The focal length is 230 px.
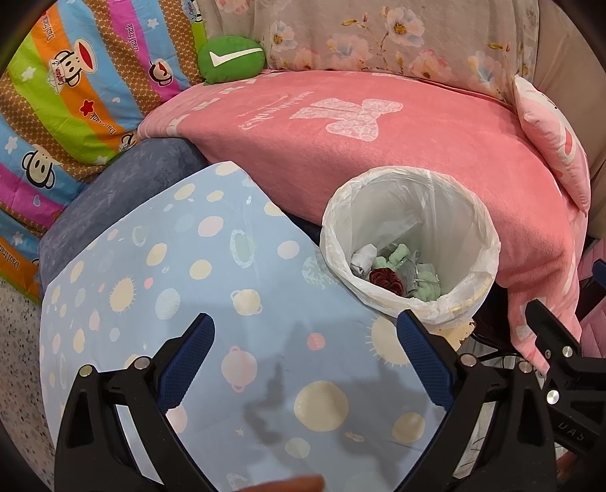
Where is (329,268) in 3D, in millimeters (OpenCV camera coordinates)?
(31, 27, 283)

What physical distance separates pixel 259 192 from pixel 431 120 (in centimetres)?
44.3

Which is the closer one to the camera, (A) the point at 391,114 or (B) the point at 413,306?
(B) the point at 413,306

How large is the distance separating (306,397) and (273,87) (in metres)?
0.908

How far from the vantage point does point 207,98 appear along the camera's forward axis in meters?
0.746

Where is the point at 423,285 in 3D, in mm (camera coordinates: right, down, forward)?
(216, 72, 376)

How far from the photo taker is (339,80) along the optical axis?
68.7 centimetres

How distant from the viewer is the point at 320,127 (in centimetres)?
43.1

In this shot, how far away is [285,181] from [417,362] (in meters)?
0.498

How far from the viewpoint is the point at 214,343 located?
237 millimetres

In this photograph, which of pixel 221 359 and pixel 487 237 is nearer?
pixel 221 359

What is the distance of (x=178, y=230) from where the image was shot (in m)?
0.359

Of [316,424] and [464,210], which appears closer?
[316,424]

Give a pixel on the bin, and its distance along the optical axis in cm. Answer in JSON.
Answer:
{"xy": [470, 303], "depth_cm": 21.3}

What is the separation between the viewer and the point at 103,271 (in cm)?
32.6

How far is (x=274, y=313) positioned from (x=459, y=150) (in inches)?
17.75

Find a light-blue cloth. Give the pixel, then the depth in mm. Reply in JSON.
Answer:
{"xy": [197, 273], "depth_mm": 301}

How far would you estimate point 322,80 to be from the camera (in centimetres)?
71.4

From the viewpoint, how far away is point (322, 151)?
41.6 centimetres
